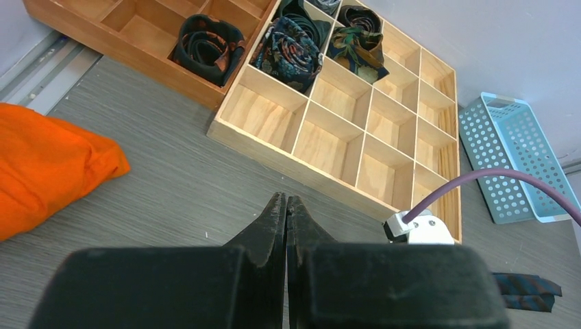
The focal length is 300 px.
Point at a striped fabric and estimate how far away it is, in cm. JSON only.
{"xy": [529, 291], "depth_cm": 58.2}
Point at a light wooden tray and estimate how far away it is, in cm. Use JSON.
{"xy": [357, 137], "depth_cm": 49.5}
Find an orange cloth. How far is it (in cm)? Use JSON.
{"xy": [59, 159], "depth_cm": 28.9}
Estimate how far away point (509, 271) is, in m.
0.590
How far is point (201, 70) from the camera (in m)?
0.379
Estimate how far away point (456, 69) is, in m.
0.717
